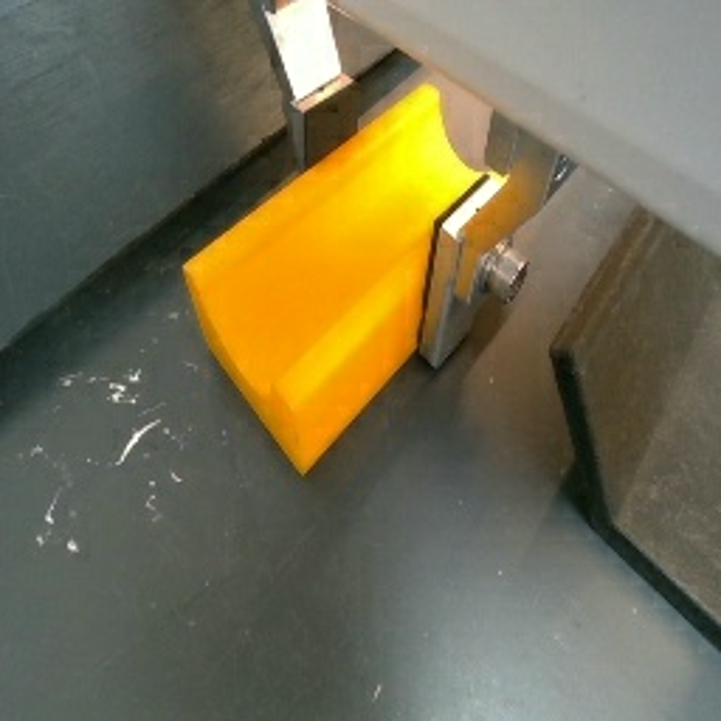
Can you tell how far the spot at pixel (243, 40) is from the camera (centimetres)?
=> Close to 16.4 cm.
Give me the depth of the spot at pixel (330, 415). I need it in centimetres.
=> Roughly 11.3 cm from the viewpoint.
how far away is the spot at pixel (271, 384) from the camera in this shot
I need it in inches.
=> Maybe 4.1 in.
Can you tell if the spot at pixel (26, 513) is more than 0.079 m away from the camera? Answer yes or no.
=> Yes
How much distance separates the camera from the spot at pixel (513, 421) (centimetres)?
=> It's roughly 13.1 cm from the lens.
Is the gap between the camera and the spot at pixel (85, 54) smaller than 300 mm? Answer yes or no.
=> Yes
